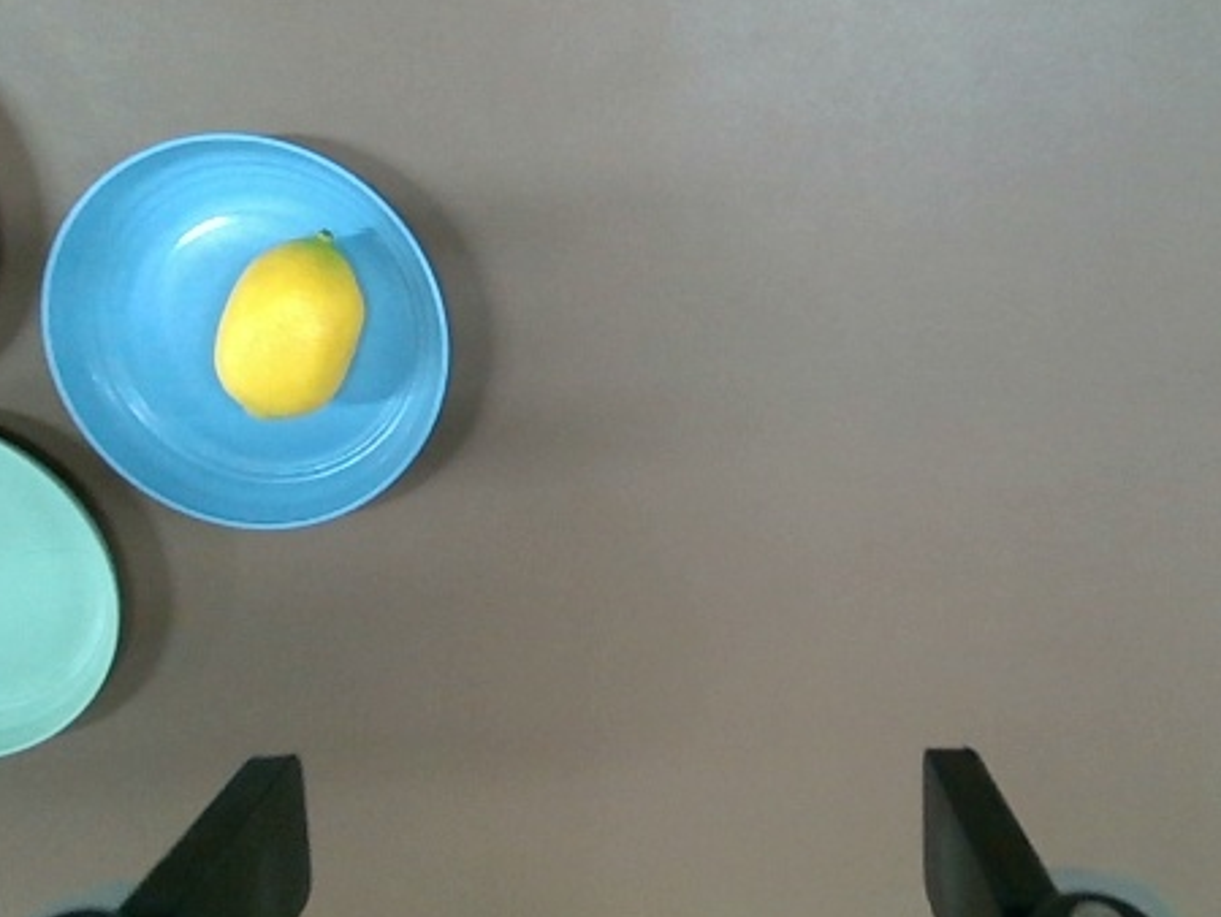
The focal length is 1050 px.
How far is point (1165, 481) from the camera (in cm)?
55.5
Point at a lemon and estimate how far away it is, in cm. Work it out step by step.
Pixel: (297, 310)
Edges: (261, 415), (322, 232)
Apparent size = √((322 − 261)² + (415 − 232)²) = 193 px
Physical size ≈ 8.8 cm
Depth = focal length × physical size / apparent size = 1050 × 8.8 / 193 = 47.9 cm
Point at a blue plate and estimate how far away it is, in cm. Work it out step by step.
Pixel: (153, 250)
Edges: (97, 182), (394, 479)
Apparent size = √((394 − 97)² + (479 − 182)²) = 420 px
Physical size ≈ 19.9 cm
Depth = focal length × physical size / apparent size = 1050 × 19.9 / 420 = 49.8 cm
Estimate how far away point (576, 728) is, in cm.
59.4
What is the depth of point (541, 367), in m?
0.541
